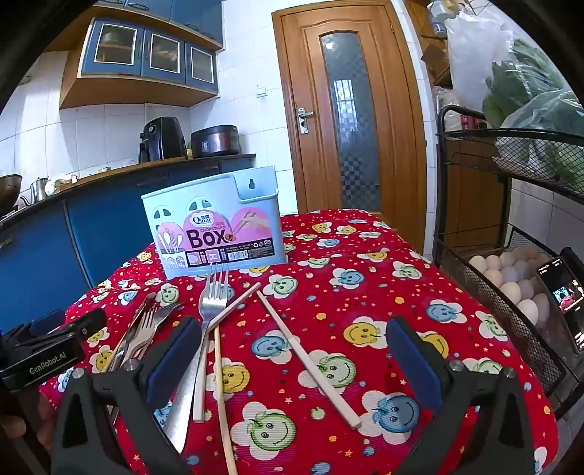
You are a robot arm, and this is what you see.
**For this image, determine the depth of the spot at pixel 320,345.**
16.1 cm

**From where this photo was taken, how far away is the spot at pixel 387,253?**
27.4 cm

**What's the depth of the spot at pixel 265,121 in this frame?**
132.1 cm

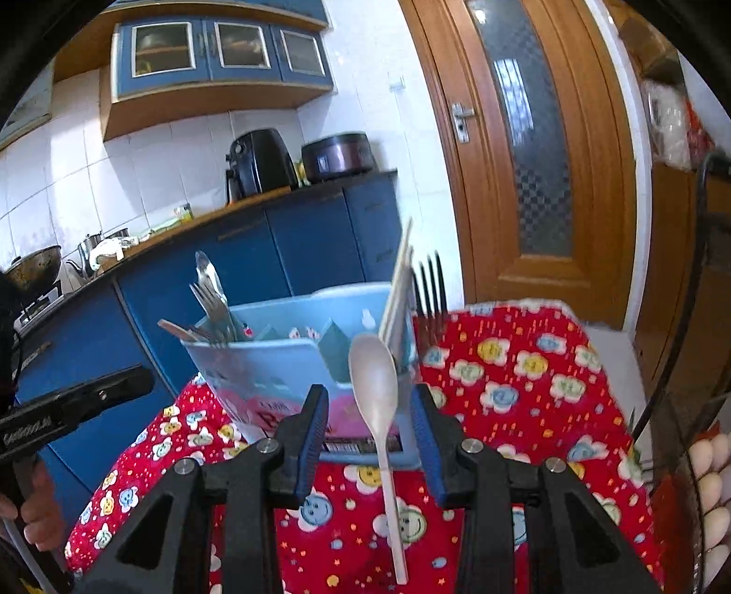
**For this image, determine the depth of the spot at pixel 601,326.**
104.6 cm

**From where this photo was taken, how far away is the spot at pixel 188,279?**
60.1 cm

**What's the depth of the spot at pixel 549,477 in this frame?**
5.4 cm

